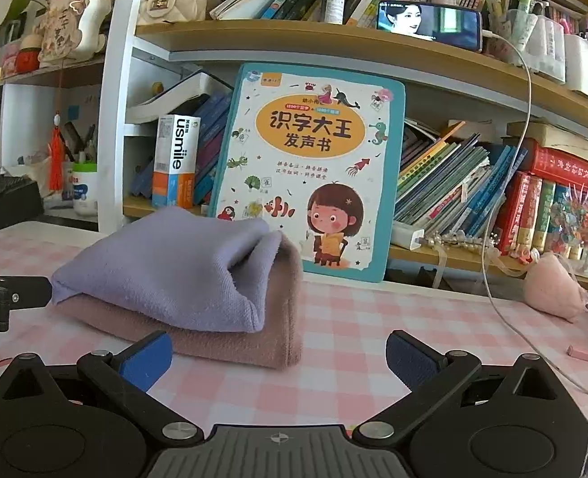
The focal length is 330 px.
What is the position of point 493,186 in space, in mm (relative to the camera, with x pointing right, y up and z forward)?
(323, 87, 470)

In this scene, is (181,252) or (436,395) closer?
(436,395)

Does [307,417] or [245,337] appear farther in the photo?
[245,337]

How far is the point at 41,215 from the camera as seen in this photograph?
1.736ft

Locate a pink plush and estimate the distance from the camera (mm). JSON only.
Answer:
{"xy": [553, 286], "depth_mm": 356}

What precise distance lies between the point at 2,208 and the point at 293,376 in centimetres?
57.8

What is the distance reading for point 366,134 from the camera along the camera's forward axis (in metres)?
0.430

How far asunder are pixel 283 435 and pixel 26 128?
92.6cm

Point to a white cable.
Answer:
(501, 315)

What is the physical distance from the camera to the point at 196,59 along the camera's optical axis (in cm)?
52.1

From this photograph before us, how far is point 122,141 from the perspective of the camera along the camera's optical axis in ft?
1.480

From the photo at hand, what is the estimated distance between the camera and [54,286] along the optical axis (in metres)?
0.214

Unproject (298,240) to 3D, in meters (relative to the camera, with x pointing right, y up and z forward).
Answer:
(0.005, -0.002, 0.431)

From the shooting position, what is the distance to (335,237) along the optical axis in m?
0.427

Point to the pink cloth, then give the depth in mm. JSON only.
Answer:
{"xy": [243, 340], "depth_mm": 217}

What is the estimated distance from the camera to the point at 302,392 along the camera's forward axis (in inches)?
8.31

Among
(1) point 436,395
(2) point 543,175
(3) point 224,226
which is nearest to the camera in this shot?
(1) point 436,395

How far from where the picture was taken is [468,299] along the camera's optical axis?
398 mm

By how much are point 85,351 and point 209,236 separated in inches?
5.98

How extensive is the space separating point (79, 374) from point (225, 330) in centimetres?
13.7
